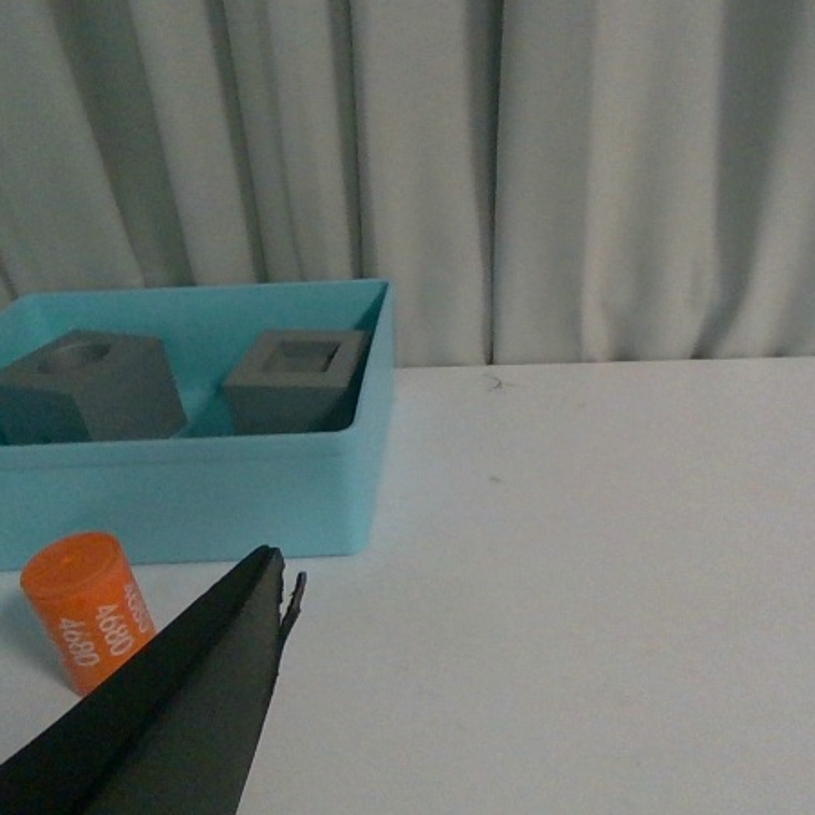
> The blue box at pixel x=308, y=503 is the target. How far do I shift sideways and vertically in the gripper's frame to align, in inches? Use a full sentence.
Aligning the claw with the blue box at pixel x=308, y=503 in the gripper's own frame takes 4.7 inches left and 8.4 inches down.
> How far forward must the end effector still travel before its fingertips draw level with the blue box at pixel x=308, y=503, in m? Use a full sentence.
The along-axis distance from the fingertips to the blue box at pixel x=308, y=503 works out to 0.273 metres.
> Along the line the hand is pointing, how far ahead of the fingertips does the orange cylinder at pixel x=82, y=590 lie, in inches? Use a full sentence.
Projected onto the approach axis, the distance from the fingertips to the orange cylinder at pixel x=82, y=590 comes to 7.0 inches.
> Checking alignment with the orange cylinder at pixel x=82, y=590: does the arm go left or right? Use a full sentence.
Aligning the TCP with the orange cylinder at pixel x=82, y=590 requires a shift to the left.
